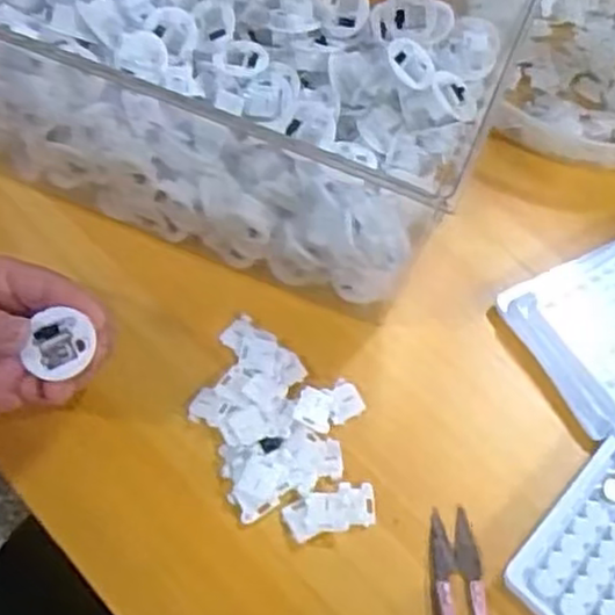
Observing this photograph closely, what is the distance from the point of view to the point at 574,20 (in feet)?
2.00

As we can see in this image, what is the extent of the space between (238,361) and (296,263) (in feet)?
0.20

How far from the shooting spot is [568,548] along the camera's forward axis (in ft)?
1.32

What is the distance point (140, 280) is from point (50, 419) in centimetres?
9.3

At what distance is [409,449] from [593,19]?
393 mm

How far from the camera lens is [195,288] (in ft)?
1.51

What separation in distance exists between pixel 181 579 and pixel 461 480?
0.487 feet

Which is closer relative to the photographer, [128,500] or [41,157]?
[128,500]

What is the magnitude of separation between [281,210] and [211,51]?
10.8 cm

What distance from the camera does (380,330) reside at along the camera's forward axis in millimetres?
463

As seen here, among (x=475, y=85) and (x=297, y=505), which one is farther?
(x=475, y=85)

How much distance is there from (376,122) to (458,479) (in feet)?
0.67

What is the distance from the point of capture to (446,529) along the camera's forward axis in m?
0.41

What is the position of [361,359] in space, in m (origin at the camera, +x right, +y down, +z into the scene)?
(0.030, 0.029, 0.451)

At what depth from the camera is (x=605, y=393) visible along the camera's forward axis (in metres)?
0.43

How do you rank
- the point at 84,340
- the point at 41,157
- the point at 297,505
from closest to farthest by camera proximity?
the point at 84,340, the point at 297,505, the point at 41,157

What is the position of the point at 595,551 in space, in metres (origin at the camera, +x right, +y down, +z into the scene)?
(0.143, 0.121, 0.404)

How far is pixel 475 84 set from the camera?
0.46 metres

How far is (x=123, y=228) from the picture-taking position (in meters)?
0.48

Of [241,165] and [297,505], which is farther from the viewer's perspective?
[241,165]

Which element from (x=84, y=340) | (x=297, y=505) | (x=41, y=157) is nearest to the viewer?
(x=84, y=340)

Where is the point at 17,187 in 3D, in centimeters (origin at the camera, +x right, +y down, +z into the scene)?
(-17.3, -7.2, 48.1)

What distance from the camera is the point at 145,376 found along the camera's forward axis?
43.6 centimetres
